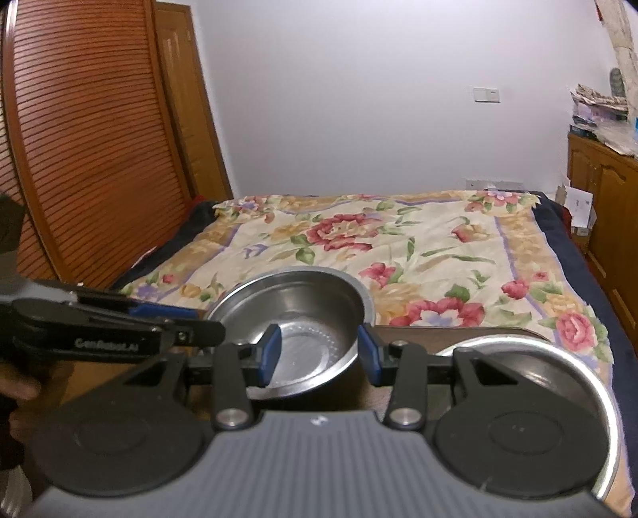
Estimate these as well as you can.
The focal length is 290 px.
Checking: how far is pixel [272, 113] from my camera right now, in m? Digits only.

1.86

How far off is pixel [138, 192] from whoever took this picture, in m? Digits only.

0.98

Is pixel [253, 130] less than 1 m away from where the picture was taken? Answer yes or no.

No.

